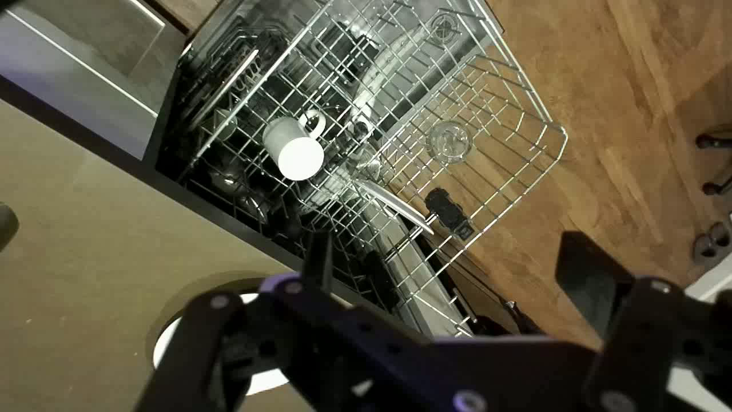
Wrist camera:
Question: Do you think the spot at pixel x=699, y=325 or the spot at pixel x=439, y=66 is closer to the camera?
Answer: The nearer one is the spot at pixel x=699, y=325.

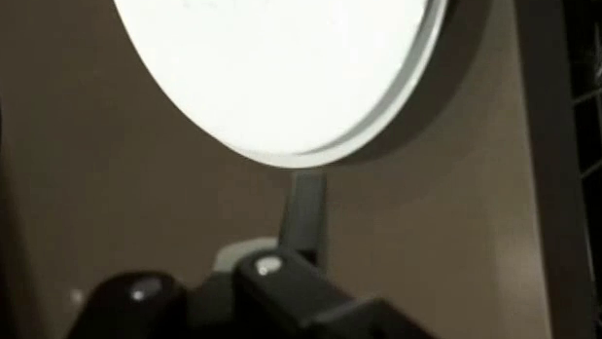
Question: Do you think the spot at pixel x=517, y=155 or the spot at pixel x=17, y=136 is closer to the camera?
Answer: The nearer one is the spot at pixel x=517, y=155.

